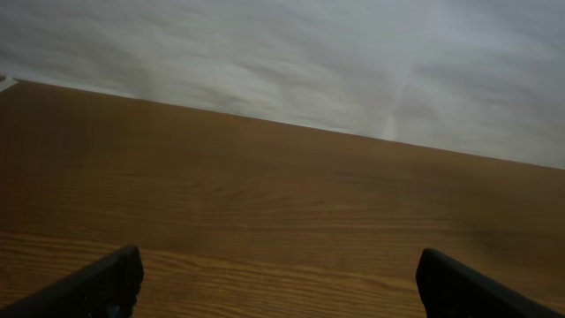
> Which is farther out, the spot at 287,15 or the spot at 389,132?
A: the spot at 287,15
B: the spot at 389,132
B
> need distance the spot at 411,66 to the spot at 74,123
A: 643mm
B: 5406mm
C: 2658mm
D: 1307mm
A
> From the camera, how far is the spot at 322,179?
A: 246mm
B: 470mm
C: 1716mm
D: 898mm
B
> What's the camera depth reading for the spot at 74,123?
A: 737mm
B: 227mm
C: 498mm
D: 336mm
C
> Work out how far the spot at 411,66 is from the camera's viewpoint.
A: 347mm
B: 572mm
B
> Estimate how far from the lens the spot at 276,152 is.
A: 946mm
B: 527mm
C: 293mm
B
